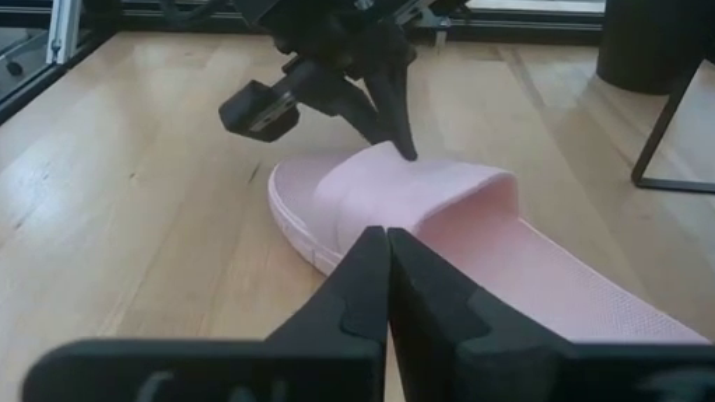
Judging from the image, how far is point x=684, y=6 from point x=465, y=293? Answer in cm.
44.5

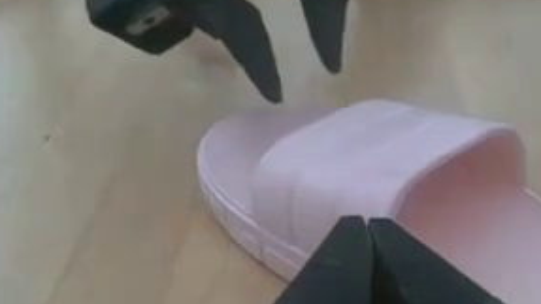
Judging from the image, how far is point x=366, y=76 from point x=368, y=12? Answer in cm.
9.9

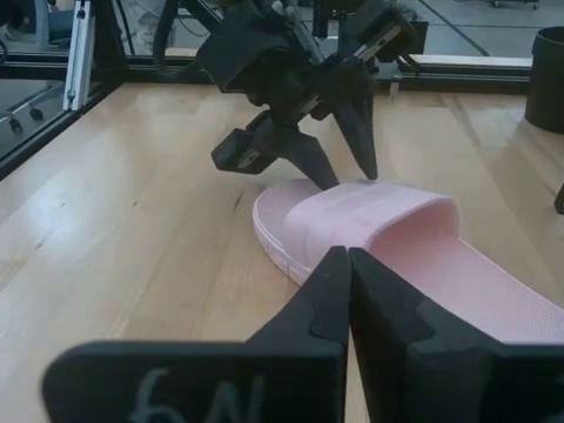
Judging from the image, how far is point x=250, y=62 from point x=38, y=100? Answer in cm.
279.2

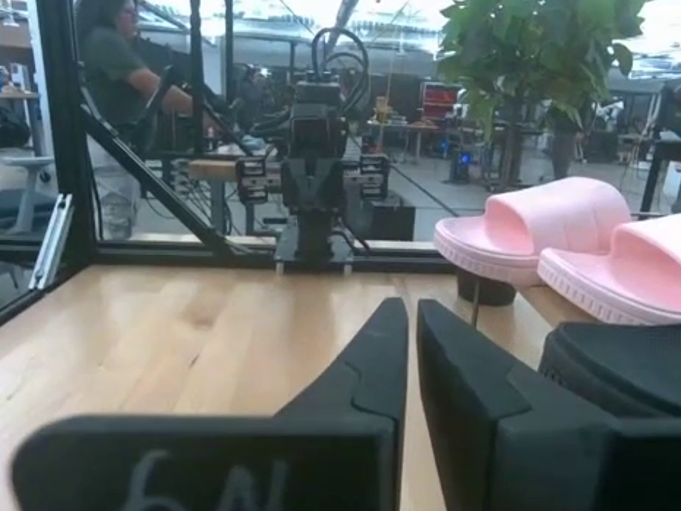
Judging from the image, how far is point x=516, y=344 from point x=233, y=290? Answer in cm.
37.9

